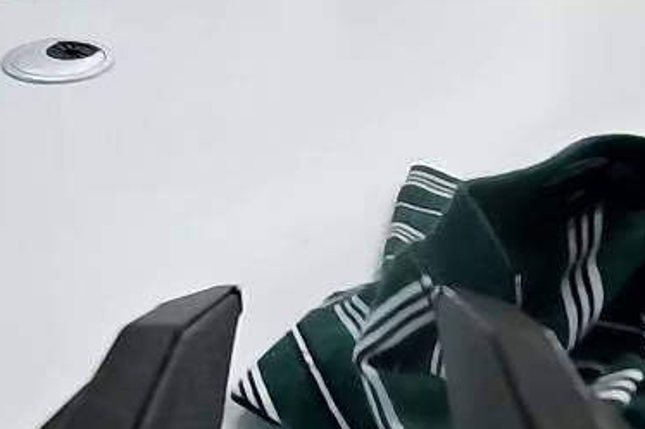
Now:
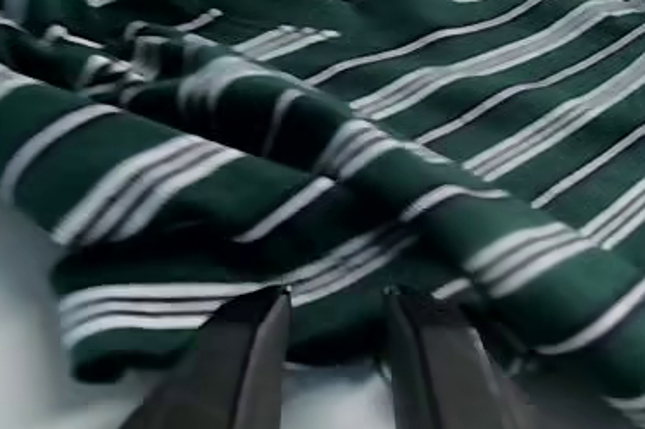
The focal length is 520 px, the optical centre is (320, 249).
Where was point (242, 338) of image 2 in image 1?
on the gripper
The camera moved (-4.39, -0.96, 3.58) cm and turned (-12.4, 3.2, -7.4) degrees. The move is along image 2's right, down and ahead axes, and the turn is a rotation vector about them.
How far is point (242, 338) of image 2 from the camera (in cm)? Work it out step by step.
Same point in image 1: it moves with the camera, so can't triangulate
Estimated depth ≈ 7.5 cm
